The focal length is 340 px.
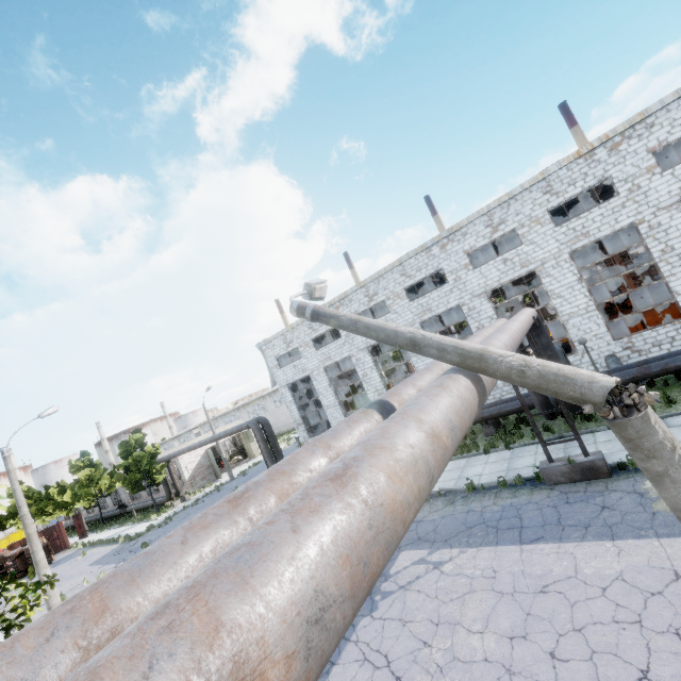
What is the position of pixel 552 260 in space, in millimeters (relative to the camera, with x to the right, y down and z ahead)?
(11446, -4332, 18359)

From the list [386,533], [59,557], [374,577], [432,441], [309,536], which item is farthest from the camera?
[59,557]

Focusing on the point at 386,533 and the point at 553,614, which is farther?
the point at 553,614

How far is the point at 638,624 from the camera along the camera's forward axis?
5.77 meters

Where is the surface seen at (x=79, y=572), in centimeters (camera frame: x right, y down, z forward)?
(-1977, 1759, 2577)

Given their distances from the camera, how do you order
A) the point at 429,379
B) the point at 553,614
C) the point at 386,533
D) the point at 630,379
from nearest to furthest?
the point at 386,533, the point at 429,379, the point at 553,614, the point at 630,379

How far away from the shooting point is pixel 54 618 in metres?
1.53

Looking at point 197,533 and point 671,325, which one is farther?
point 671,325

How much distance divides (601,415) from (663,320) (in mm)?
21370

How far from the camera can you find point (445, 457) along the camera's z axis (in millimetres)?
2549

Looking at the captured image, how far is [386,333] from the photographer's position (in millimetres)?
4391

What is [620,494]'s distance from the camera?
356 inches

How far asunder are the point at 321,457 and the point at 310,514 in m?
1.45

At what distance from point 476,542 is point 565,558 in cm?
240

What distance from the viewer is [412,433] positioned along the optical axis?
2.40 m

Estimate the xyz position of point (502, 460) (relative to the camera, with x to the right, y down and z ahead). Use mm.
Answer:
(6661, 4914, 13977)

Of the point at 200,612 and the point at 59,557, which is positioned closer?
the point at 200,612

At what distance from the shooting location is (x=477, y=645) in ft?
21.7

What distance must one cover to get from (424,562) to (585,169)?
1932 centimetres

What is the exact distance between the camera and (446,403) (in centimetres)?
301

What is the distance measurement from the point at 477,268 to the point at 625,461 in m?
13.0

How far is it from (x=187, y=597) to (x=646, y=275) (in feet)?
198

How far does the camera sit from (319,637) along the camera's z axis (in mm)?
1221
